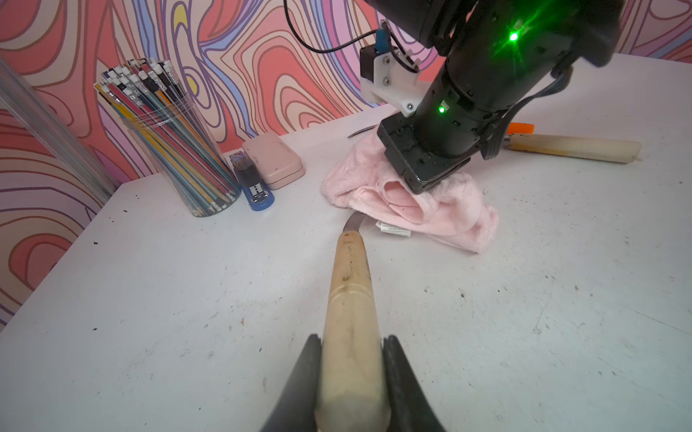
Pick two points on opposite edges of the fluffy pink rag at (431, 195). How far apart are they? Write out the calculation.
True span ≈ 19.2 cm
Endpoints: (339, 163), (498, 218)
Apparent span = √((498 − 339)² + (218 − 163)²) = 168 px
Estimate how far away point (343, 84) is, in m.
0.56
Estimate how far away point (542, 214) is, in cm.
26.1
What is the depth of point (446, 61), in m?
0.17
